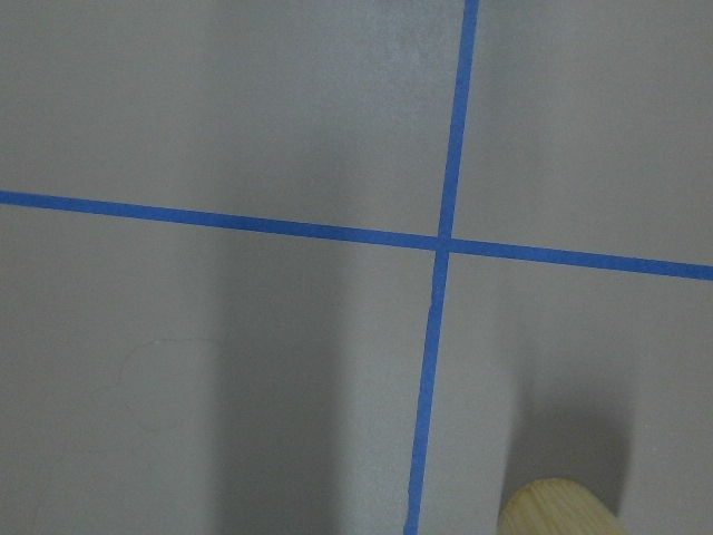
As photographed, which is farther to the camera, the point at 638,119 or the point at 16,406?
the point at 16,406

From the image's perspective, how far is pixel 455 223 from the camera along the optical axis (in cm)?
37.0

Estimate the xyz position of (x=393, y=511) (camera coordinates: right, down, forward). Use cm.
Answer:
(2.6, 17.7, 37.2)

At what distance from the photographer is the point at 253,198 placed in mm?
379

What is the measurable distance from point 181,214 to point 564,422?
12.42 inches

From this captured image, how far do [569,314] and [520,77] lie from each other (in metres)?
0.172

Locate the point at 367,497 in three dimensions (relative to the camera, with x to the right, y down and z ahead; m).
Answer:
(0.007, 0.168, 0.374)

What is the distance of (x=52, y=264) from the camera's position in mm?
388

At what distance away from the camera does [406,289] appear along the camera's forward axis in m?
0.372

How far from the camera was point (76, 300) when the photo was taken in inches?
15.24

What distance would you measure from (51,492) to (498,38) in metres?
0.471

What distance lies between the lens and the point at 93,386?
0.386 m

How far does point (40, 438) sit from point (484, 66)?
16.91 inches

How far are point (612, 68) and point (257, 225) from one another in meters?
0.277

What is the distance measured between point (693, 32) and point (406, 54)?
0.202 metres

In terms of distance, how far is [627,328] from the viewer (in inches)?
14.28

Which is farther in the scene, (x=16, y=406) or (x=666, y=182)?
(x=16, y=406)

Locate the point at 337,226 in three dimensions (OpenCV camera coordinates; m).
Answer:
(-0.015, -0.028, 0.375)

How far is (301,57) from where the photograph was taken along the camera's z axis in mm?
377

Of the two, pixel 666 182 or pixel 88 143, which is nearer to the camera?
pixel 666 182

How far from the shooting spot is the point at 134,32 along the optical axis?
0.385m
